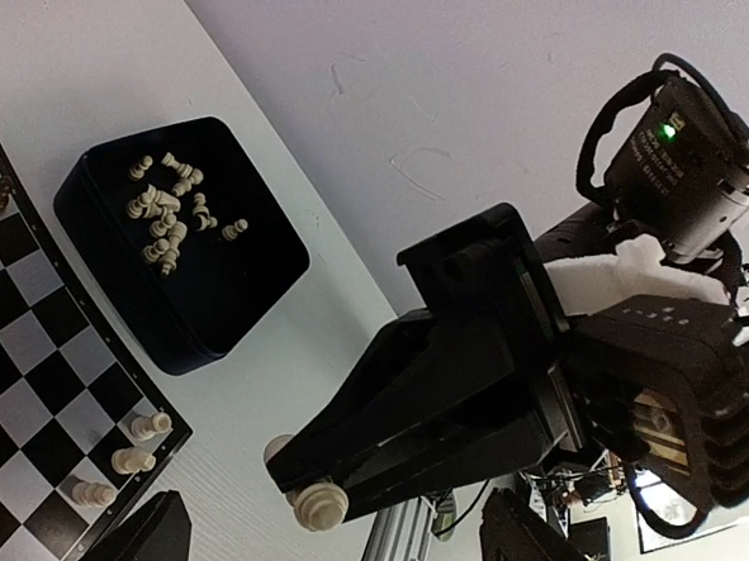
Straight-line range from the fingertips to the board at pixel [43, 389]: 221 millimeters.
